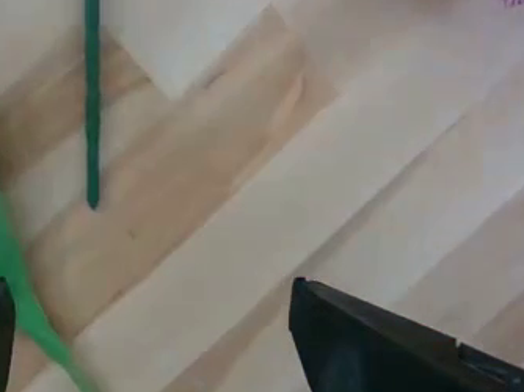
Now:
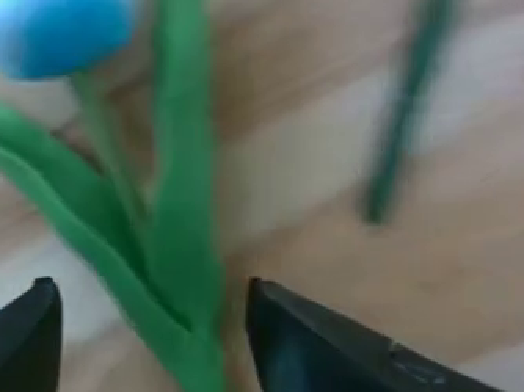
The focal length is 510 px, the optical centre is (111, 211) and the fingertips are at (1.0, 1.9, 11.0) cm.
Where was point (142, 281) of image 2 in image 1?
out of view
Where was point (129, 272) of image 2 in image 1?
out of view
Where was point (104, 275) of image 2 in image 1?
out of view
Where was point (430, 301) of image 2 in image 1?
[133, 241]
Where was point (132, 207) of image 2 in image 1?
out of view
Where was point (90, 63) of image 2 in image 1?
out of view
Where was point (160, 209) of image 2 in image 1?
out of view
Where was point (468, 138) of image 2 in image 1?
[128, 155]
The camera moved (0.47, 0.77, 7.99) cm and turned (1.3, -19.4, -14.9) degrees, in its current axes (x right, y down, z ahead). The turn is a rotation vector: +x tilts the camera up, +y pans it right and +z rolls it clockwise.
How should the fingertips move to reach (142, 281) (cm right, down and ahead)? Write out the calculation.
Match in image 1: out of view, so can't triangulate
Estimated depth ≈ 10.5 cm
Right of the camera = (x - centre x) × depth / focal length = (142 - 111) × 10.5 / 510 = 0.6 cm
Down from the camera = (y - centre y) × depth / focal length = (281 - 211) × 10.5 / 510 = 1.4 cm
Offset = (right, down, depth) - fingertips = (0.6, 1.4, 10.5) - (1.0, 1.9, 11.0) = (-0.4, -0.5, -0.5) cm
Between the fingers? yes
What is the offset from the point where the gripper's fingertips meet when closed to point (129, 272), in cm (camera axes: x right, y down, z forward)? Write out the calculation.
Match in image 1: out of view, so can't triangulate
Estimated depth ≈ 10.4 cm
Right of the camera = (x - centre x) × depth / focal length = (129 - 111) × 10.4 / 510 = 0.4 cm
Down from the camera = (y - centre y) × depth / focal length = (272 - 211) × 10.4 / 510 = 1.2 cm
Offset = (right, down, depth) - fingertips = (0.4, 1.2, 10.4) - (1.0, 1.9, 11.0) = (-0.6, -0.7, -0.6) cm
Between the fingers? yes
